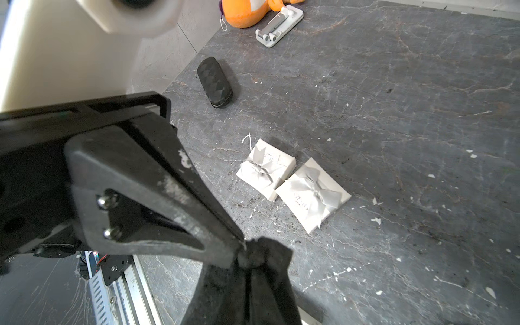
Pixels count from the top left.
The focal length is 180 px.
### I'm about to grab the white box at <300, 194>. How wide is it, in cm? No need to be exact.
approx. 7 cm

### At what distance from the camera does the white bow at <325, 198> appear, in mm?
approx. 242 mm

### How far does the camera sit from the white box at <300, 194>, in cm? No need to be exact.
approx. 26 cm

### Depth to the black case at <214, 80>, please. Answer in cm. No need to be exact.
approx. 42 cm

